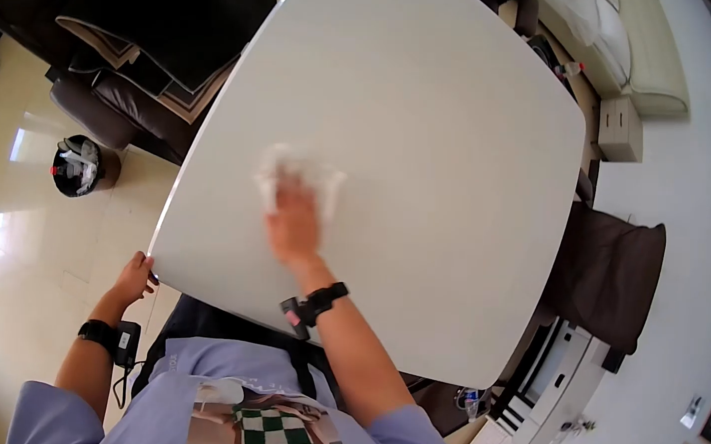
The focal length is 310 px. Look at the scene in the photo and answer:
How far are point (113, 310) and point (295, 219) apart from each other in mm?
329

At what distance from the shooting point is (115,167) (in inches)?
38.57

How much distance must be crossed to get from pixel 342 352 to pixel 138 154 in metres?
1.196

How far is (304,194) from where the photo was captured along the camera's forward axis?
513 millimetres

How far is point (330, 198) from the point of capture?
0.532 m

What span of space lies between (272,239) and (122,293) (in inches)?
10.39

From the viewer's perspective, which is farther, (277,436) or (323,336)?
(323,336)

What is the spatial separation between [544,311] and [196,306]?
1015 mm

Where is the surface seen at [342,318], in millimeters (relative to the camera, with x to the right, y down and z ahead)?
(-16, 134, 410)

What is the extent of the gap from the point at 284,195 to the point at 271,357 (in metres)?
0.261

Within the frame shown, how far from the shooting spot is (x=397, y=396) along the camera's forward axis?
0.336m

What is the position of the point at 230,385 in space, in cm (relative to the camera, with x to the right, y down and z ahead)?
(-12.6, 17.4, 27.0)

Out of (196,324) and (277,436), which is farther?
(196,324)

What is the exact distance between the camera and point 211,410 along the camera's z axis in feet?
0.670

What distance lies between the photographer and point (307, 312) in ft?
1.440

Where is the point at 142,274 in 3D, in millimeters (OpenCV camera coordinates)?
(-347, 85, 409)

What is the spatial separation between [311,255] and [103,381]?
37.5 centimetres

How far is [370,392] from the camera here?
338 millimetres

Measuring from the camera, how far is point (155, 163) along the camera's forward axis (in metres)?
1.066

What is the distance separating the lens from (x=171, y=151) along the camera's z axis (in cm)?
67.8
